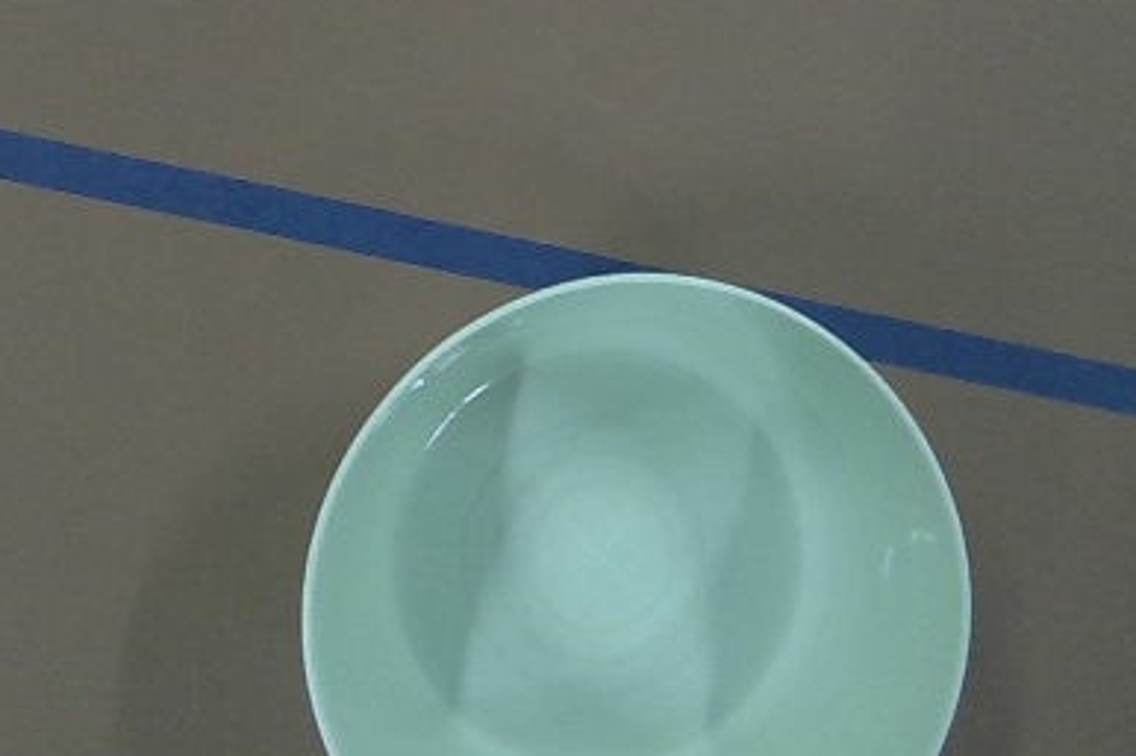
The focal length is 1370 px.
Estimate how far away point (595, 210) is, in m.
0.284
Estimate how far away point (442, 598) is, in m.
0.275
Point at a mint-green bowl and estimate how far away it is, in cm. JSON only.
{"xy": [637, 589], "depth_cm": 28.1}
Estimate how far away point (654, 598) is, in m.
0.281
